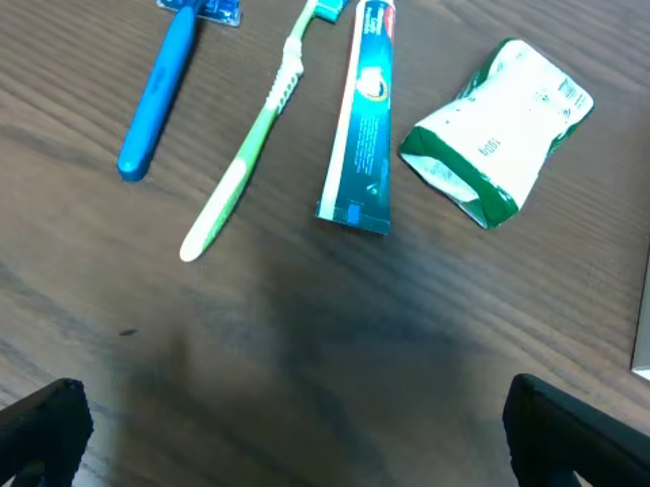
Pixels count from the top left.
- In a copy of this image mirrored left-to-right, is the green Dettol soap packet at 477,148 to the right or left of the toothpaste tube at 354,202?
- Left.
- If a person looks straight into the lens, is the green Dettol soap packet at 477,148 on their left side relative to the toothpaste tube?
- Yes.
